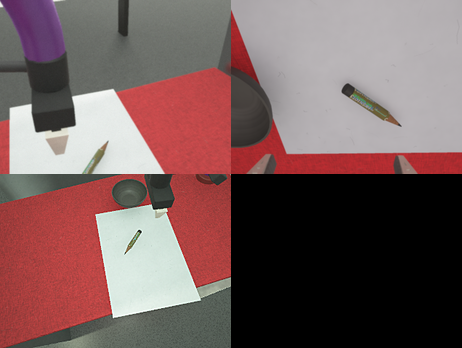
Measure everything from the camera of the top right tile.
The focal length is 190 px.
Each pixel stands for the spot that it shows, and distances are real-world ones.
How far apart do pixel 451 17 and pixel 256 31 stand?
21.7 cm

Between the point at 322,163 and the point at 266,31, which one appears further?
the point at 322,163

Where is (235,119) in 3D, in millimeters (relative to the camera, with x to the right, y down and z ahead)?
(-167, 49, 291)

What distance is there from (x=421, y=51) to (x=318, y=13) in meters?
0.126

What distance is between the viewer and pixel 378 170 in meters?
0.378

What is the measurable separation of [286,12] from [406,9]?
128 mm

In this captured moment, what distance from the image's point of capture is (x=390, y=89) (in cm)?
26.4

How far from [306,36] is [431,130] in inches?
9.30

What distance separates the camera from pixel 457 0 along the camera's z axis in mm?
197

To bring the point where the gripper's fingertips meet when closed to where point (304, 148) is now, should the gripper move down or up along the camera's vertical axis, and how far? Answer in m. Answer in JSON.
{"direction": "down", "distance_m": 0.058}

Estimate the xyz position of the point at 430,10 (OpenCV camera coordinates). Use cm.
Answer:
(8.9, -8.0, 20.3)

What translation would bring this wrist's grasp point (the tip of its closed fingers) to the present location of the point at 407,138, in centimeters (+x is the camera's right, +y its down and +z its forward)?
(10.8, 3.4, 18.3)

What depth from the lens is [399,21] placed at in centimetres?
21.1

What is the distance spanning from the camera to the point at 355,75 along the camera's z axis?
253 mm

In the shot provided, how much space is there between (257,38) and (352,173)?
301mm

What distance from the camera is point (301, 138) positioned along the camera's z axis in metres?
0.327

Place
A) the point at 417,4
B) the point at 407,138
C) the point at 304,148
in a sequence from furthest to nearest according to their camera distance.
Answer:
1. the point at 304,148
2. the point at 407,138
3. the point at 417,4

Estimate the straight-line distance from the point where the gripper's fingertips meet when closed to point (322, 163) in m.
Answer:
0.256

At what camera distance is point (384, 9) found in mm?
204

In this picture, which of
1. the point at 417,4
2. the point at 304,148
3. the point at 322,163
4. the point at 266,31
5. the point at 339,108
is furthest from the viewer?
the point at 322,163

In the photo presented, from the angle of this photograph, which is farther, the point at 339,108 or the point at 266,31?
the point at 339,108

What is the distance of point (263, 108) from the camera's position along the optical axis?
276 mm

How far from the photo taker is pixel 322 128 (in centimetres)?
31.2

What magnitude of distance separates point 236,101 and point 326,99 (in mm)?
130

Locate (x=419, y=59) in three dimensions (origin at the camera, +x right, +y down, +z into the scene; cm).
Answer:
(8.9, -3.3, 23.6)

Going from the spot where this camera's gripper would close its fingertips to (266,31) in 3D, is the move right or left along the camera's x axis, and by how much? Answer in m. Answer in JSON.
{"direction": "left", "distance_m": 0.083}
